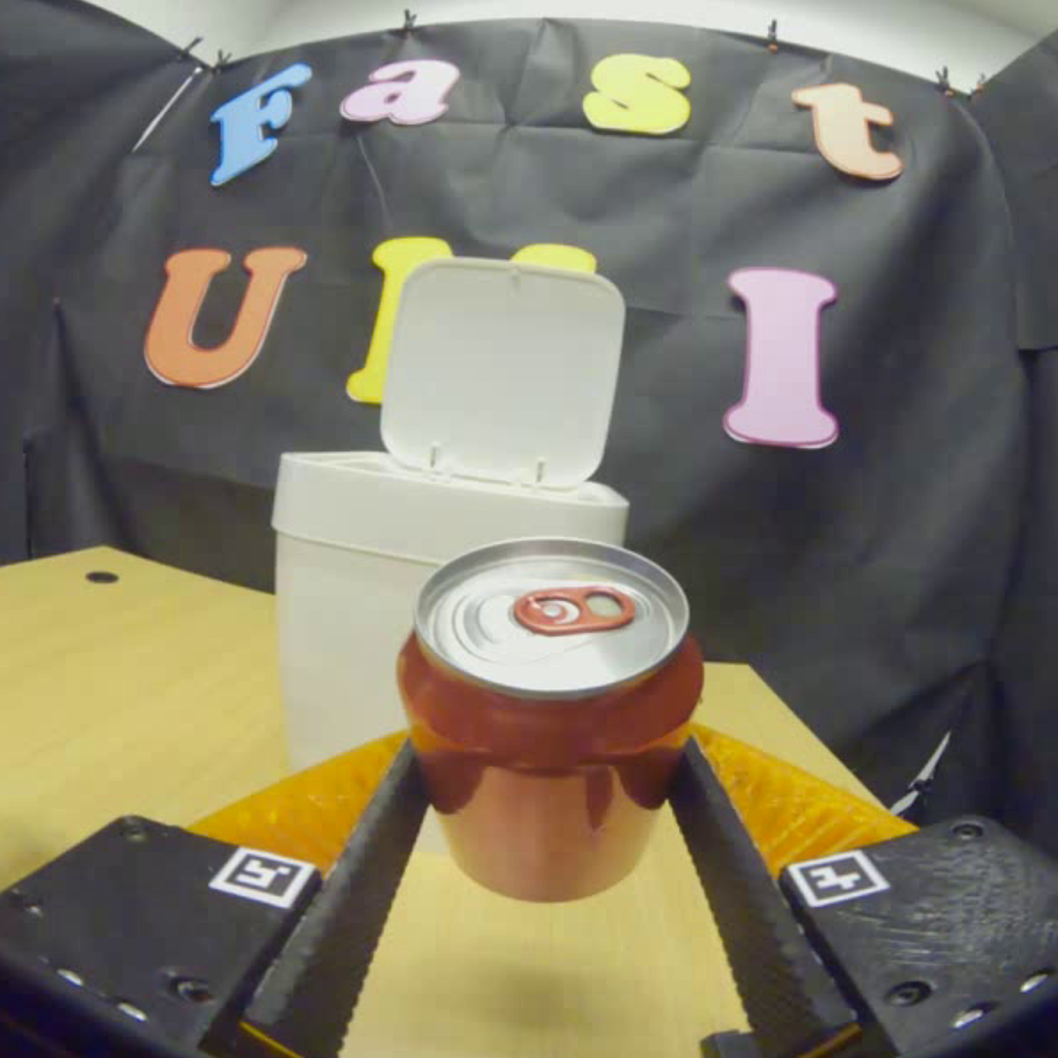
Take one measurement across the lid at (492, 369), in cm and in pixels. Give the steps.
True size: about 19.2 cm
Endpoints: (390, 355), (614, 387)
Apparent size = sqrt((614 - 390)^2 + (387 - 355)^2) = 226 px
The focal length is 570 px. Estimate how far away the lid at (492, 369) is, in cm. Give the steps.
Depth = focal length * true size / apparent size = 570 * 19.2 / 226 = 48.4 cm
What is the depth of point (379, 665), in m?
0.297
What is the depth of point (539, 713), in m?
0.092
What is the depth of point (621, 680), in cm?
9.5
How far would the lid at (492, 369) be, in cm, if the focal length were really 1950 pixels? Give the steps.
Depth = focal length * true size / apparent size = 1950 * 19.2 / 226 = 165.7 cm
